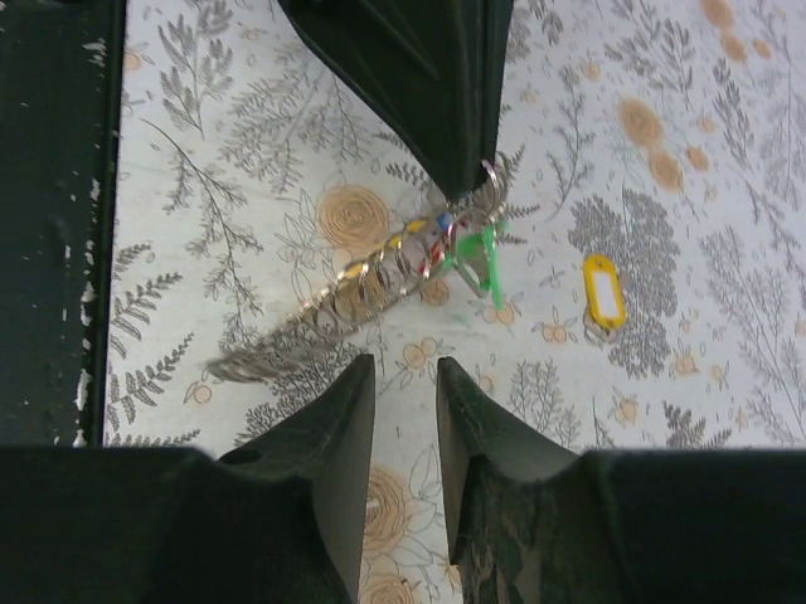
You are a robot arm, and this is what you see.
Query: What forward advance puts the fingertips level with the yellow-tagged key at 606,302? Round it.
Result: 4 inches
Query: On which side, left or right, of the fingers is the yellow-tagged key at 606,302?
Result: right
